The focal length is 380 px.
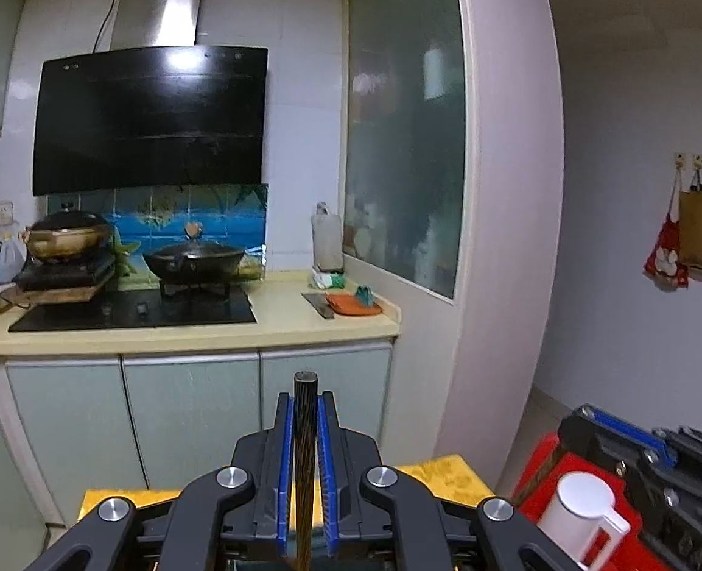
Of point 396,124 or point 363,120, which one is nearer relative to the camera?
point 396,124

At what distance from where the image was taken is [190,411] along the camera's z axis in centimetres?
89.9

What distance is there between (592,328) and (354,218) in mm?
1497

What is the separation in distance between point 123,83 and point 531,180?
4.208ft

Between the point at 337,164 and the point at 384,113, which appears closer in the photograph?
the point at 384,113

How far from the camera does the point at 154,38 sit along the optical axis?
1012mm

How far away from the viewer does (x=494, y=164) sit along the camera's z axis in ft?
2.458

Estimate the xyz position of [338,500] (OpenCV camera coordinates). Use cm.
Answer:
(-0.1, 4.5, 6.9)

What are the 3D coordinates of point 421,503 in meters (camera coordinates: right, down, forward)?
(0.016, 0.044, 0.067)

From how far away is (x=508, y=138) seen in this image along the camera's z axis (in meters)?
0.751

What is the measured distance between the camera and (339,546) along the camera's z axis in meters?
0.059

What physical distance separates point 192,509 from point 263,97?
4.457ft

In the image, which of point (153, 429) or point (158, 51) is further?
point (158, 51)

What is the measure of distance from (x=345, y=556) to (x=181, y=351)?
2.995ft

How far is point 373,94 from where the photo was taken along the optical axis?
1.183 metres

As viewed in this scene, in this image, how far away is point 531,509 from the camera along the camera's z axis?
0.727m

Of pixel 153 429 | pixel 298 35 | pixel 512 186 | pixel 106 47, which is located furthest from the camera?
pixel 298 35

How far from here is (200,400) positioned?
90.1 centimetres

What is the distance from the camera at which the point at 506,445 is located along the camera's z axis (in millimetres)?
997

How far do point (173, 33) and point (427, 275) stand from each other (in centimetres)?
122.2

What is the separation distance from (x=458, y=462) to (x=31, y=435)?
1.132m

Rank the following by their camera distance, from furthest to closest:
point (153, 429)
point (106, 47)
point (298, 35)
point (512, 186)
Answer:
point (298, 35) → point (106, 47) → point (153, 429) → point (512, 186)

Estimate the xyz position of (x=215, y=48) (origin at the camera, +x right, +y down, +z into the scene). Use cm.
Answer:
(-44.1, -85.3, 107.4)
